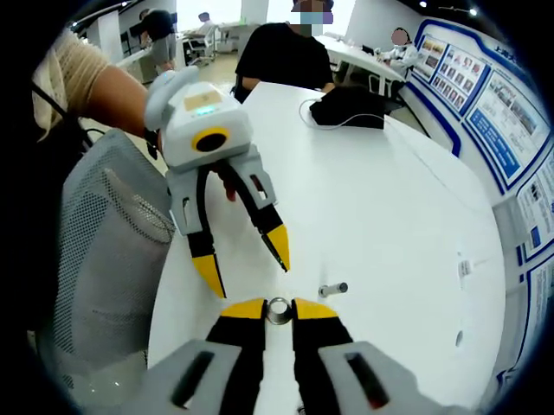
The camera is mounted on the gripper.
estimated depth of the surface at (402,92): 254.8 centimeters
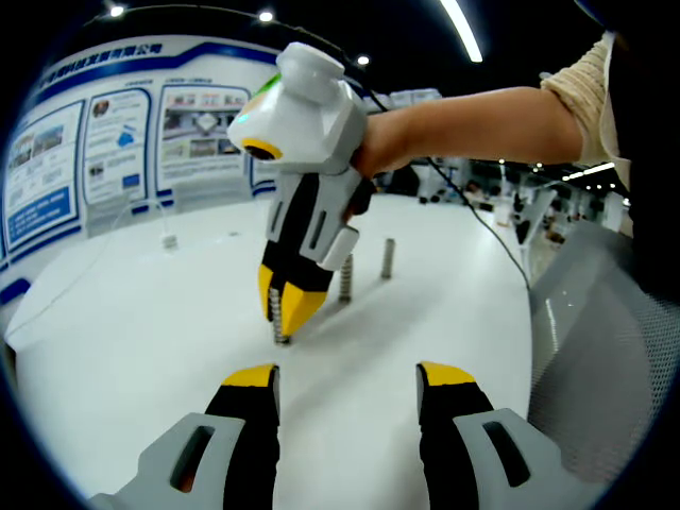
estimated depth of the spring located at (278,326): 17.9 centimeters
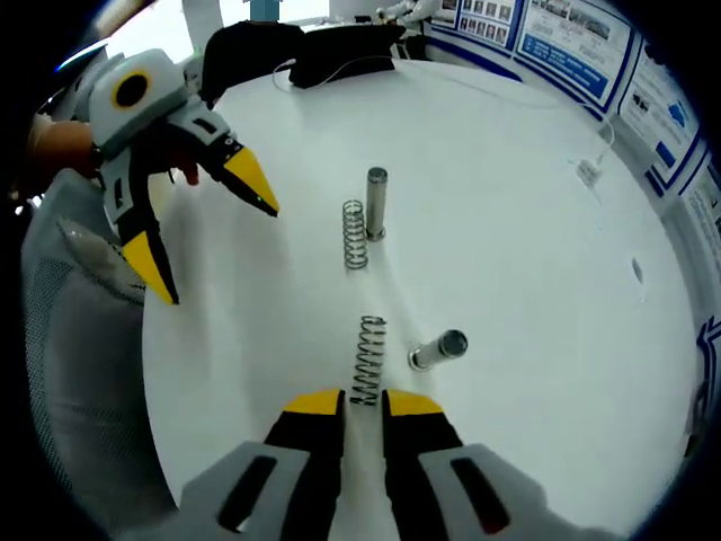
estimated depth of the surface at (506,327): 14.3 centimeters
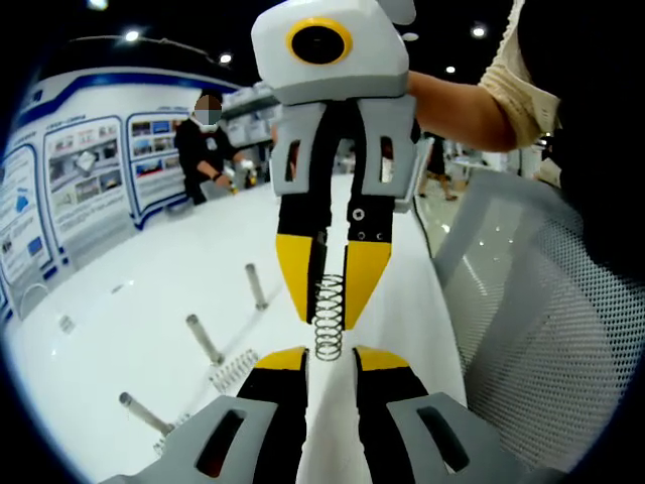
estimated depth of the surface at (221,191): 126.6 centimeters
